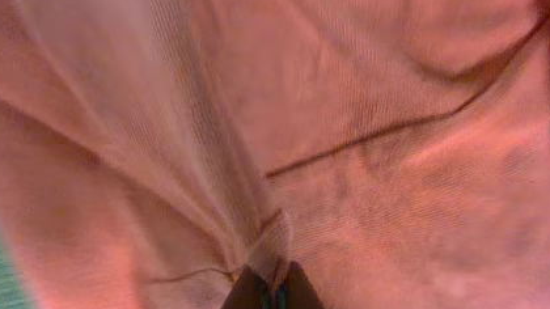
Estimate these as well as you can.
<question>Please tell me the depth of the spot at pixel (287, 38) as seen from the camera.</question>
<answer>Depth: 12.4 centimetres.</answer>
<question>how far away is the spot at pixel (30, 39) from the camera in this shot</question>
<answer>It's 12.7 centimetres away.</answer>
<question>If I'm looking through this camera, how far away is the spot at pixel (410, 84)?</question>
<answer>Approximately 12.7 centimetres.</answer>
